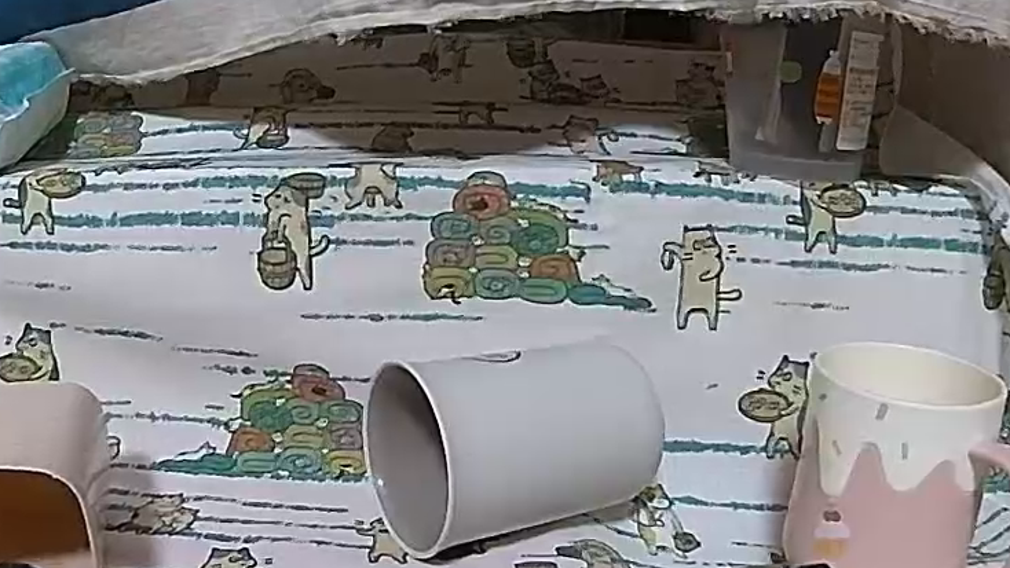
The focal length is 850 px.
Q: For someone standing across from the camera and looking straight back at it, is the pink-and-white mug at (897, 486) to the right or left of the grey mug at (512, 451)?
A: left
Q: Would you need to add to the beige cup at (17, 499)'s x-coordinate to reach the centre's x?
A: yes
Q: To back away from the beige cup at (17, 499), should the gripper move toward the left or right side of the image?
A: right
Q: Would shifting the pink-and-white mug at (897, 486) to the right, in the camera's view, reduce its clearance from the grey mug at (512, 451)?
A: no
